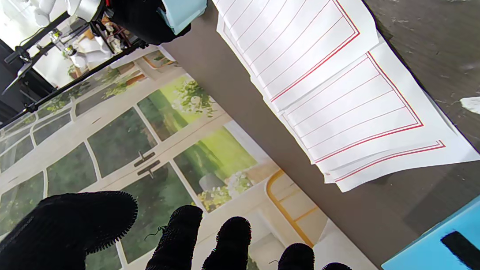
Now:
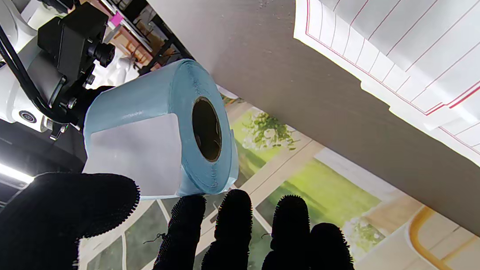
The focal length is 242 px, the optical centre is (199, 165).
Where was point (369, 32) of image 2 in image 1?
[245, 50]
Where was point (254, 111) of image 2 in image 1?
[186, 78]
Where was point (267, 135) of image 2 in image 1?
[193, 101]
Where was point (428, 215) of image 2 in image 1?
[280, 175]
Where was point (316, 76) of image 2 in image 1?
[229, 64]
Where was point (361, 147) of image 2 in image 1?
[252, 122]
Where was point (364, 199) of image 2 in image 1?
[248, 160]
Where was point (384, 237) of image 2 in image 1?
[252, 185]
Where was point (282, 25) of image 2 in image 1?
[211, 22]
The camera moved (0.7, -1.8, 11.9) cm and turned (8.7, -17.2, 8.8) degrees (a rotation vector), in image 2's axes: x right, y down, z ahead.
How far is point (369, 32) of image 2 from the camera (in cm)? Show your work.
Match in image 1: (245, 50)
Lens distortion: small
Corrected for the turn = (245, 50) rotated by (-8.7, 17.2, -8.8) degrees = (305, 73)
Parallax in x = 305 - 369 = -64 px
Pixels from centre = 305 - 199 = 106 px
Depth = (focal length * move right - pixels from centre * move ahead) / parallax = (242 * 0.7 - 106 * 11.9) / (-64) = (169.4 - 1261.4) / (-64) = -1092 / (-64) = 17.1 cm
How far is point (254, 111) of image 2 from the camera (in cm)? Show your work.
Match in image 1: (186, 78)
Lens distortion: small
Corrected for the turn = (186, 78) rotated by (-8.7, 17.2, -8.8) degrees = (248, 114)
Parallax in x = 248 - 254 = -6 px, too small to triangulate
Depth ≈ 78.4 cm
